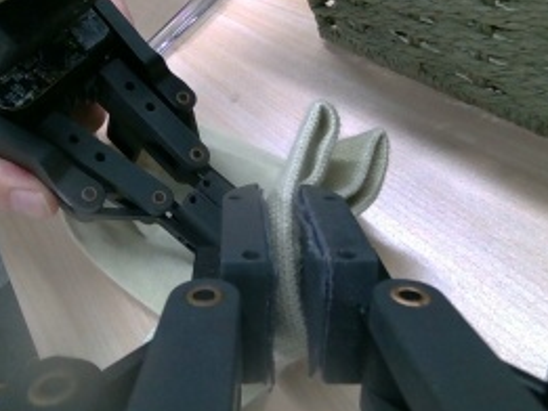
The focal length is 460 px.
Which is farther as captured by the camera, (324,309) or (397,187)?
(397,187)

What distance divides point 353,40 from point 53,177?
14.1 cm

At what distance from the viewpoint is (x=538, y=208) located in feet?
0.502

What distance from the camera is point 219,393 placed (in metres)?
0.050

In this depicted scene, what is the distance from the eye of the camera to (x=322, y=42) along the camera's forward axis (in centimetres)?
22.7

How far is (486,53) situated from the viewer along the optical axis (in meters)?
0.153

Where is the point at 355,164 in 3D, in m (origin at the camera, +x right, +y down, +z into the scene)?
(0.025, -0.013, 0.145)

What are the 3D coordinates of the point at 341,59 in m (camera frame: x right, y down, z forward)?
(0.031, -0.069, 0.216)

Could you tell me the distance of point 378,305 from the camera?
6.8cm

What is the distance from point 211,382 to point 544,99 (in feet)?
0.472

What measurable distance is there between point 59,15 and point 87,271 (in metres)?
0.127

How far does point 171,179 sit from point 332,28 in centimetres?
10.5

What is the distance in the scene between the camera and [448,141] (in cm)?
17.6

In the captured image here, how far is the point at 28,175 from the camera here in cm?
13.8

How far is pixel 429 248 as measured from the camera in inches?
6.29

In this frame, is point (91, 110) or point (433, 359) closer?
point (433, 359)

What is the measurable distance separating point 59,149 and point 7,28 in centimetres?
3.8

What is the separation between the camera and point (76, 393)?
2.10 inches

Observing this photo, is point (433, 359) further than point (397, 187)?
No

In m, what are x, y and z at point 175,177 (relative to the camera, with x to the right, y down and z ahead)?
(-0.038, -0.011, 0.172)

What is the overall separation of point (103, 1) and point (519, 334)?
173mm

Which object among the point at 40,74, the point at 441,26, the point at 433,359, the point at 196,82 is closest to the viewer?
the point at 433,359

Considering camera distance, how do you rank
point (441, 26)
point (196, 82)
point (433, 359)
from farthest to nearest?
point (196, 82)
point (441, 26)
point (433, 359)
